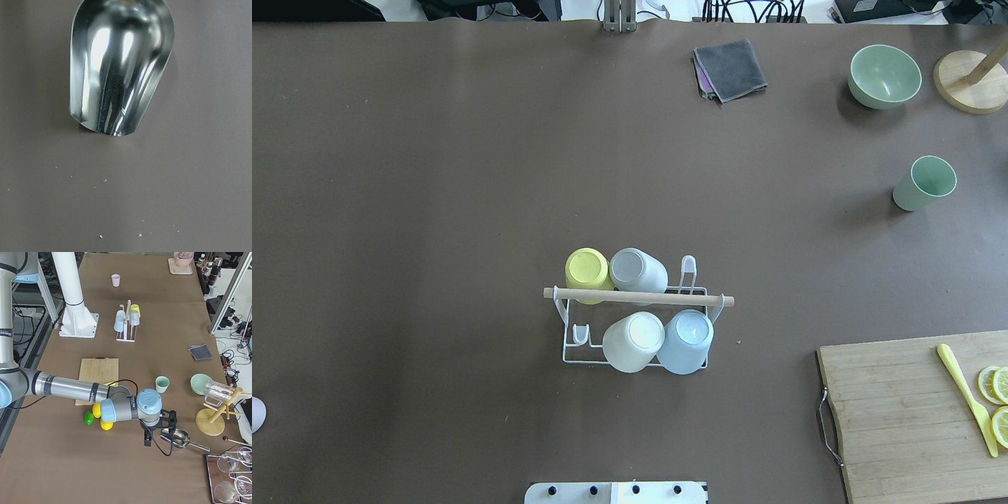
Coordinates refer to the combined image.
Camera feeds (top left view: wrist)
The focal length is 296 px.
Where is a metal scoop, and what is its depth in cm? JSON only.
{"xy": [119, 73], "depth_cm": 28.7}
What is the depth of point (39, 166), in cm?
30.7
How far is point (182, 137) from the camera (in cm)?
30.3
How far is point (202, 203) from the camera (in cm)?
29.6
